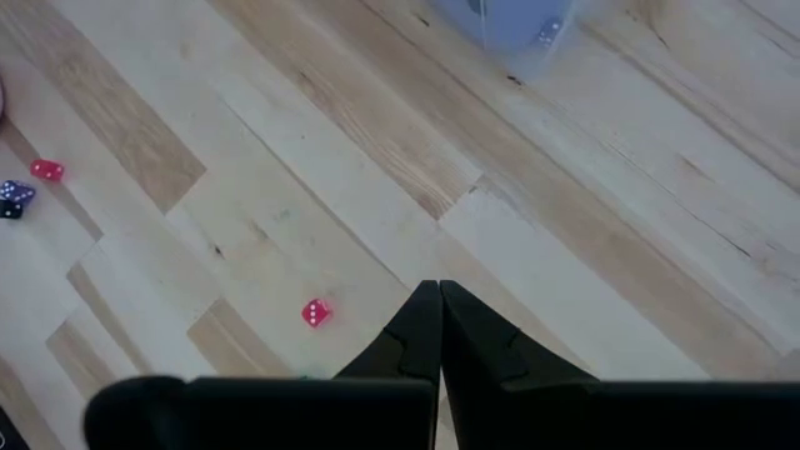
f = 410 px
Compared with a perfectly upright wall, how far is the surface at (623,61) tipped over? 90°
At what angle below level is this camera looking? 79°
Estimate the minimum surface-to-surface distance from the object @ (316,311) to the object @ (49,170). 22.5 centimeters
